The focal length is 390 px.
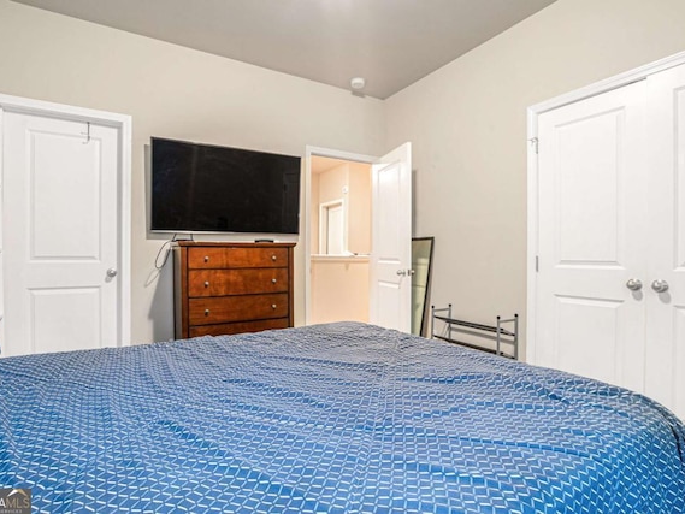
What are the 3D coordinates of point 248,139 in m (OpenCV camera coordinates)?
(-0.82, -1.03, 3.41)

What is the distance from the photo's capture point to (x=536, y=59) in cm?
271

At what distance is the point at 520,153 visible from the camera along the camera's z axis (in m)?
2.81

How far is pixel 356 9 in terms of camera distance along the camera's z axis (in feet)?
8.66

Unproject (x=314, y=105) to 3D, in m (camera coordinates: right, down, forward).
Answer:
(-0.26, -1.44, 3.74)

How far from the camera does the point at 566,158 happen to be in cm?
254

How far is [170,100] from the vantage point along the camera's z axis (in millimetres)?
3071

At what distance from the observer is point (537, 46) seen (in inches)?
106

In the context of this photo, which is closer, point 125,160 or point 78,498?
point 78,498

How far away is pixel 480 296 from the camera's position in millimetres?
3104

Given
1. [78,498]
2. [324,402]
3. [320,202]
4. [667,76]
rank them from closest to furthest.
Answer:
1. [78,498]
2. [324,402]
3. [667,76]
4. [320,202]

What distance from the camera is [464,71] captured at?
3.24 metres

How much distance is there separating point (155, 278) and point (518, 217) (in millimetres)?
2741

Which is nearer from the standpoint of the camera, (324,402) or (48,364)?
(324,402)

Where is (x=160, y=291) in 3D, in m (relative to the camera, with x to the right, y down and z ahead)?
(-1.41, 0.27, 3.04)

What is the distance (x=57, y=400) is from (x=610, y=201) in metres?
2.72

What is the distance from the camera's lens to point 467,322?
3.18m

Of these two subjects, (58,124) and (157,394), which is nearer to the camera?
(157,394)

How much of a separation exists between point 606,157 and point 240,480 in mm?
2612

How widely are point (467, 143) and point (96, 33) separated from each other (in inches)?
114

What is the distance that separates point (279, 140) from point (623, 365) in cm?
303

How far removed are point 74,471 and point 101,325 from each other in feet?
8.66

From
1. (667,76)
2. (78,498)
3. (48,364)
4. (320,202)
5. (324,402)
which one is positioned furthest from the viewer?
(320,202)
